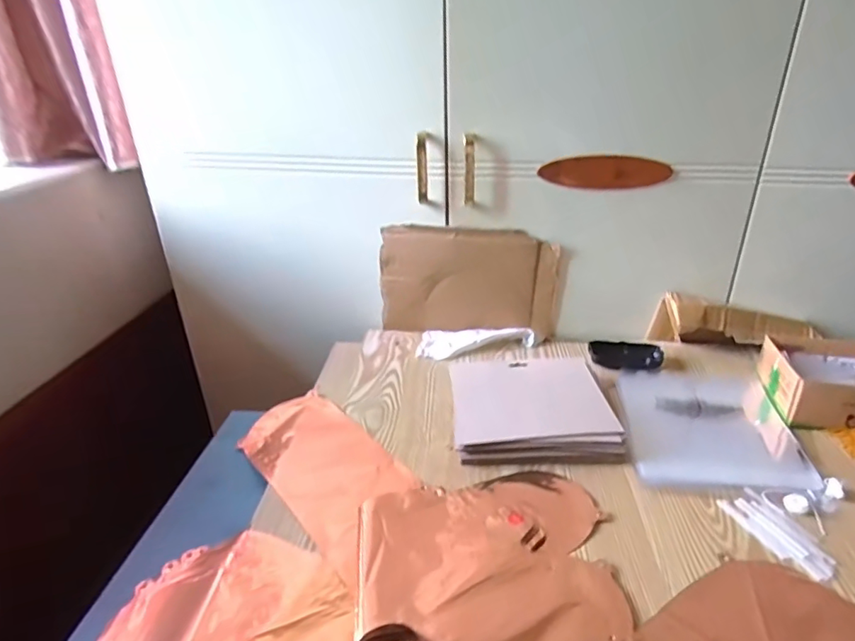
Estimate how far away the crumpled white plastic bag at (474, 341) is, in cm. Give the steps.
Opposite edges: (417, 346), (536, 342)
True span ≈ 18.5 cm
Apparent span = sqrt((536 - 417)^2 + (346 - 342)^2) = 119 px
Focal length ≈ 530 px
Depth = focal length * true span / apparent span = 530 * 18.5 / 119 = 82.4 cm
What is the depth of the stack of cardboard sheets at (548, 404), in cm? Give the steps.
Opposite edges: (454, 435), (625, 430)
True span ≈ 21.8 cm
Apparent span = sqrt((625 - 454)^2 + (435 - 430)^2) = 171 px
Depth = focal length * true span / apparent span = 530 * 21.8 / 171 = 67.6 cm
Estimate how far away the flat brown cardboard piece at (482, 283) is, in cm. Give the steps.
Opposite edges: (380, 275), (562, 287)
True span ≈ 28.7 cm
Apparent span = sqrt((562 - 380)^2 + (287 - 275)^2) = 182 px
Depth = focal length * true span / apparent span = 530 * 28.7 / 182 = 83.6 cm
